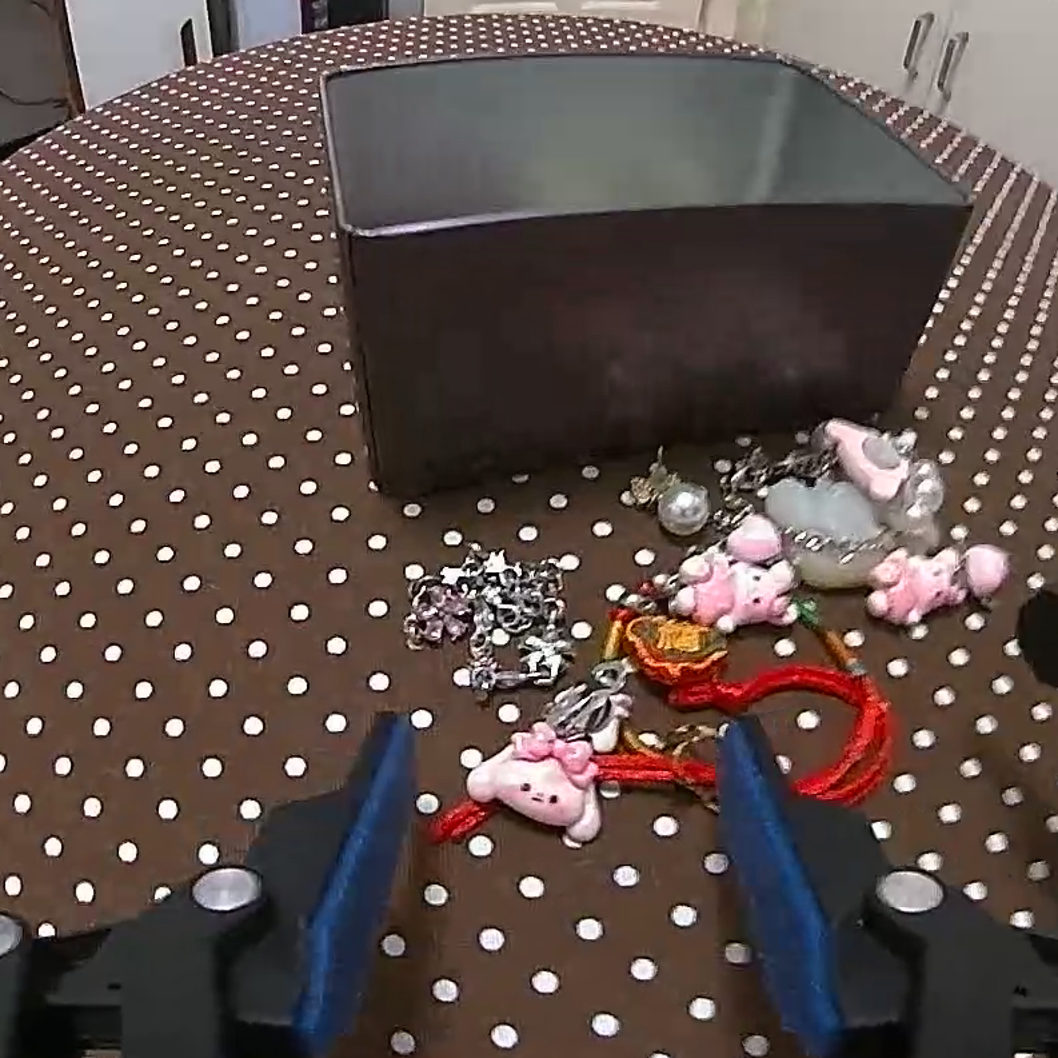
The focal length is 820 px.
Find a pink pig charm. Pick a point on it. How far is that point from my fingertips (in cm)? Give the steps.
Where the fingertips would meet: pixel (565, 743), depth ≈ 13.1 cm
Pink pig charm: pixel (539, 774), depth ≈ 13.6 cm
Ahead = object depth - fingertip depth = 13.6 - 13.1 = 0.5 cm
Right of the fingertips ≈ -0.5 cm
Down from the fingertips ≈ 0.7 cm
Distance = sqrt(ahead^2 + right^2 + down^2) = sqrt(0.5^2 + (-0.5)^2 + 0.7^2) = 1.0 cm
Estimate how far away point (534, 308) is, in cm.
15.7
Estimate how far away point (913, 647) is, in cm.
16.9
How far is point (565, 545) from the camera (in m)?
0.18
